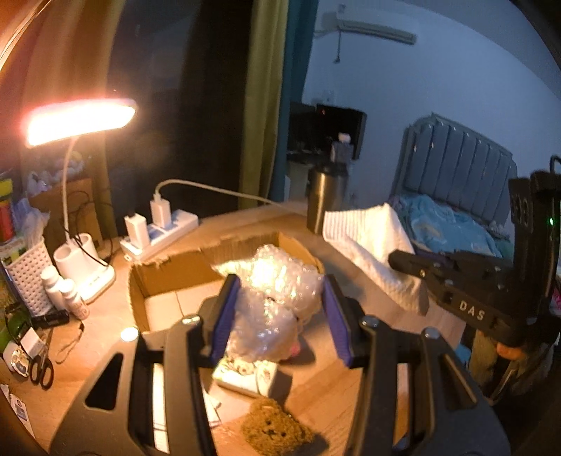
[INFO] the point at (425,208) observed depth: 1.423 meters
[INFO] point-to-point distance the point at (145,179)–the point at (425,208): 1.813 meters
[INFO] distance camera to the point at (145,179): 0.622 meters
[INFO] the point at (428,233) / the point at (218,301) distance: 1.376 meters
[INFO] Distance (the point at (341,344), the point at (369,82)): 2.273 meters
